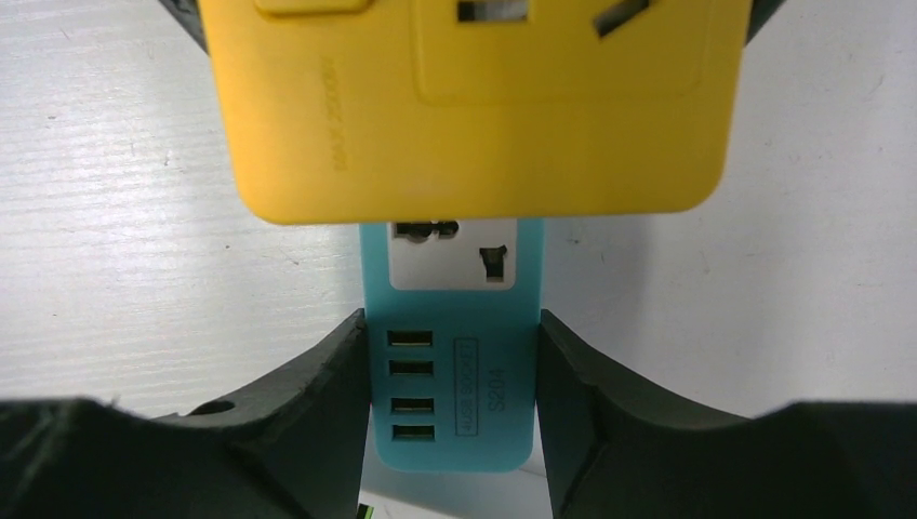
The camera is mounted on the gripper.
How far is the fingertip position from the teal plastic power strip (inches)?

1 inch.

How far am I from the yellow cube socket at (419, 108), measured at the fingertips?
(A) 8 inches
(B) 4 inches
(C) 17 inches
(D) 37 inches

(B)

